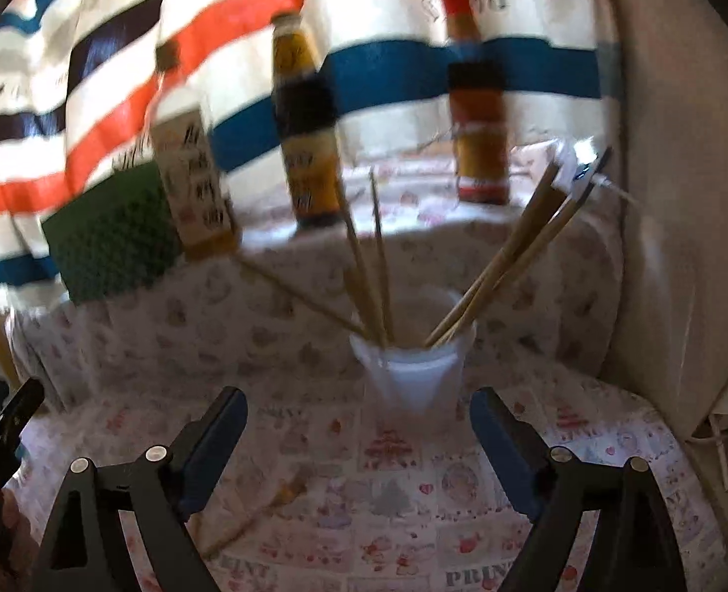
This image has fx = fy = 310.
- Looking at this photo, what's the depth of point (x=158, y=345)?
- ~12.9 inches.
- depth of point (x=457, y=253)
- ~11.3 inches.
- How far off is point (x=527, y=285) from whoever took this picture?
- ~12.0 inches.
- distance from point (x=527, y=285) to point (x=457, y=253)?
- ~3.8 inches.
- Are the camera and point (x=149, y=304) separated by more than 20 inches? Yes or no?
- No.
- Camera distance of point (x=555, y=246)?
- ~10.7 inches.
- Work out how far point (x=279, y=246) is from the camera's viewpoint.
- ~11.4 inches.
- Could you tell me how far apart point (x=248, y=52) and point (x=149, y=304) really are?
- ~12.1 inches.
